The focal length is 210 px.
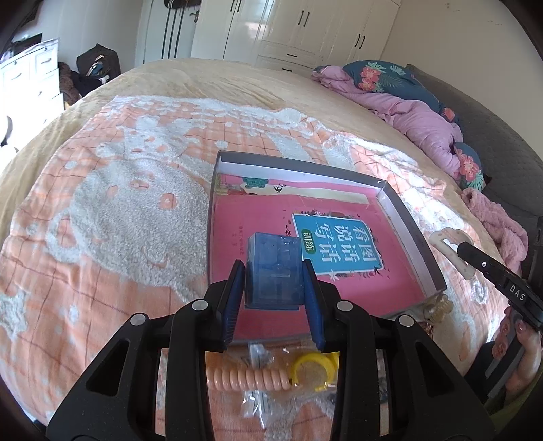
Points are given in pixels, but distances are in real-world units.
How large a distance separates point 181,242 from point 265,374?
0.152 metres

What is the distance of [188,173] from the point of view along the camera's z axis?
273 mm

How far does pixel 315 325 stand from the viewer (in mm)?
72

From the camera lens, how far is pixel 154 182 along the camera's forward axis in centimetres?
24.3

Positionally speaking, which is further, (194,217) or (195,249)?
(194,217)

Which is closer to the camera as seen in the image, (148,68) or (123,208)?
(123,208)

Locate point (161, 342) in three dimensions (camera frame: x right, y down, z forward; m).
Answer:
(-0.041, 0.047, 0.059)

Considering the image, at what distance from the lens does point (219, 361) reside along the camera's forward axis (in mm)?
132

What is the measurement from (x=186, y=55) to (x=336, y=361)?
3397 mm

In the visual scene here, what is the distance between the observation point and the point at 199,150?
317 mm

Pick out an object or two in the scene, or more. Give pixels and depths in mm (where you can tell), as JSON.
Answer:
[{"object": "peach spiral hair tie", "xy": [251, 377]}, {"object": "cream clip", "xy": [451, 251]}, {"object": "yellow ring", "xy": [312, 366]}, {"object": "grey shallow box", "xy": [411, 231], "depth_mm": 288}, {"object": "pink book", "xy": [271, 217], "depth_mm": 253}, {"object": "small translucent blue box", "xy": [274, 271], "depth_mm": 106}]

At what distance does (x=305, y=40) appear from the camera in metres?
1.816

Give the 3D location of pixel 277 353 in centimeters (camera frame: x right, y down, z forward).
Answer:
(0.6, 11.8, 15.1)

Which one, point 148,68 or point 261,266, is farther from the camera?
point 148,68

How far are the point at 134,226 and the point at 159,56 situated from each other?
11.014 ft

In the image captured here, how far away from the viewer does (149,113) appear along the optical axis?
37.5 centimetres

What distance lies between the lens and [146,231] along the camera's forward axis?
19.5 centimetres

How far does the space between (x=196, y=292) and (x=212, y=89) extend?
0.662 metres
